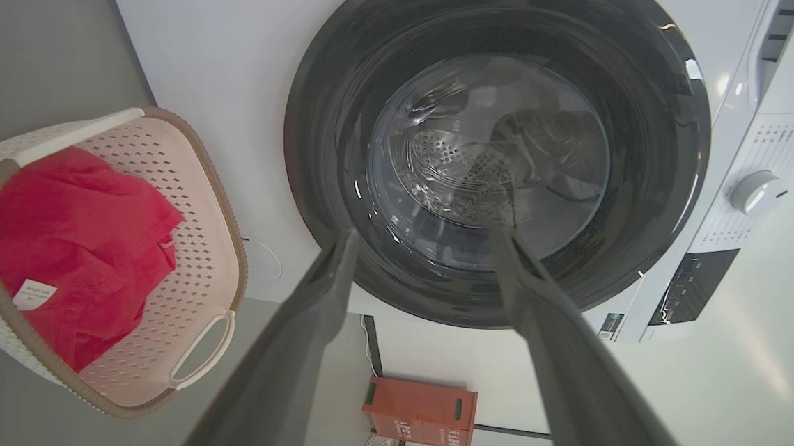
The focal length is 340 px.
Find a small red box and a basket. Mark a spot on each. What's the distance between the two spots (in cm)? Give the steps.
Small red box: pixel (418, 407), depth ~ 130.0 cm
Basket: pixel (207, 245), depth ~ 46.7 cm
Gap across the image ~ 83.5 cm
Depth gap = 130.0 - 46.7 = 83.3 cm
Distance = sqrt(gap across the image**2 + depth gap**2) = sqrt(83.5**2 + 83.3**2) = 117.9 cm
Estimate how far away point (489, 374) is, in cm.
128.2
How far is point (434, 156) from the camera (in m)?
0.480
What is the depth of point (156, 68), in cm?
45.5
